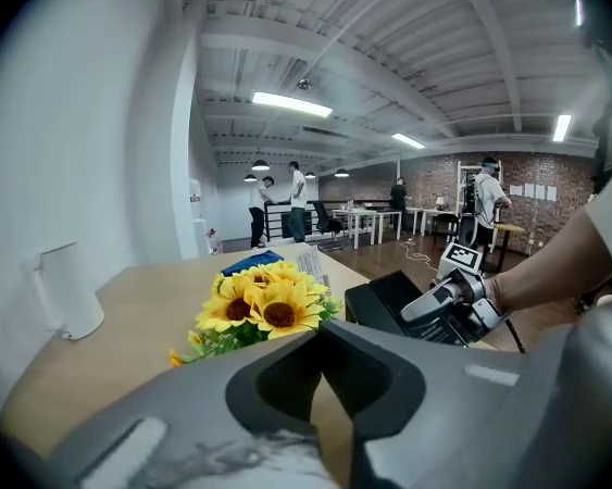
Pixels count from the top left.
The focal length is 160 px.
Please tell me the depth of pixel (x=345, y=97) as seen from the camera.
Answer:
2.33 m
For this image, determine the depth of pixel (x=414, y=242).
Answer:
3.34 m
Q: distance between pixel (x=414, y=242) and pixel (x=441, y=313)?
Answer:
3.90 m
What's the camera's distance to pixel (x=261, y=126)?
Answer:
3.56 m
In this picture, how far from the camera is pixel (x=299, y=327)?
Answer:
0.16 m
